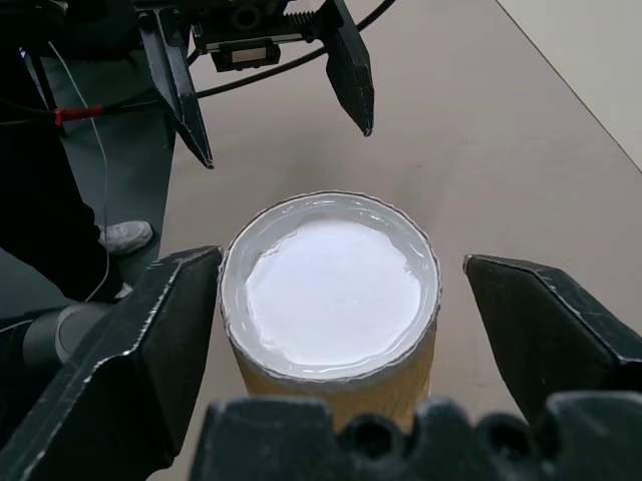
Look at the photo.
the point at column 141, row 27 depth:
0.168 m
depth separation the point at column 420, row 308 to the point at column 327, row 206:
0.021 m
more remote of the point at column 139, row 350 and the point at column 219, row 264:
the point at column 219, row 264
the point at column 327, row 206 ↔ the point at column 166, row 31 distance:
0.121 m
